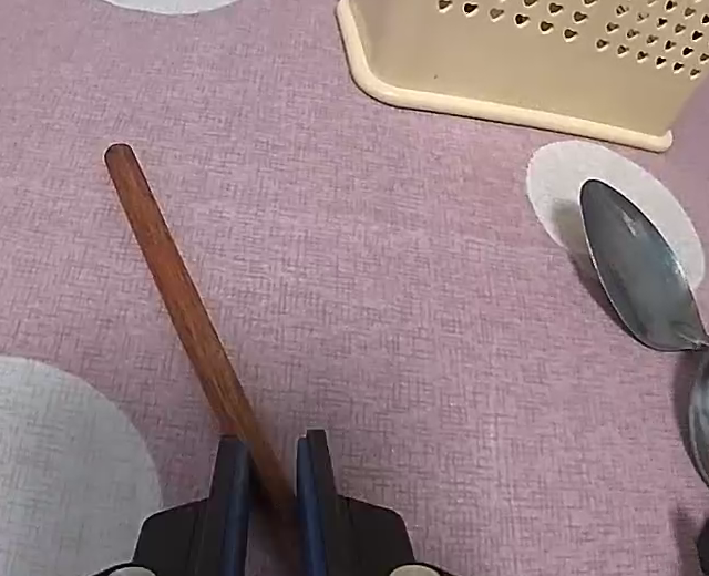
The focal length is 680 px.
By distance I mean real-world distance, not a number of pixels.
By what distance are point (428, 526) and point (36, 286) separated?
100 millimetres

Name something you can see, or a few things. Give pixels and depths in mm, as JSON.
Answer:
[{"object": "brown wooden chopstick", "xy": [177, 302], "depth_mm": 145}]

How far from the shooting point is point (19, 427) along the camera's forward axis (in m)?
0.12

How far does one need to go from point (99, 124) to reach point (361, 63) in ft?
0.28

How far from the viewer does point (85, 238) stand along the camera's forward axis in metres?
0.15

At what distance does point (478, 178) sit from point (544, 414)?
0.08m

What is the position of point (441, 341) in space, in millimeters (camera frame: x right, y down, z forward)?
(21, 13, 163)

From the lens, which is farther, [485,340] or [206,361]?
[485,340]

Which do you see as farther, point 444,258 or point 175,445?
point 444,258

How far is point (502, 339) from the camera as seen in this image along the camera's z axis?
0.552ft

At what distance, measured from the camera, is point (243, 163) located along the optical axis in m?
0.18

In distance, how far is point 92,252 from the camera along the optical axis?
150 mm

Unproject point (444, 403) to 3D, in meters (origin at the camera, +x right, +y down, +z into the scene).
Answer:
(0.021, 0.026, 0.153)

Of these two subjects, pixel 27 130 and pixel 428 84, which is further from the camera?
pixel 428 84

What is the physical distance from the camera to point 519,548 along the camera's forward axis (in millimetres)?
136

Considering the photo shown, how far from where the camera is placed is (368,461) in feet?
0.46

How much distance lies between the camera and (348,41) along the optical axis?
0.727ft

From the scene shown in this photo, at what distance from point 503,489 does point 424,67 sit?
0.13 m
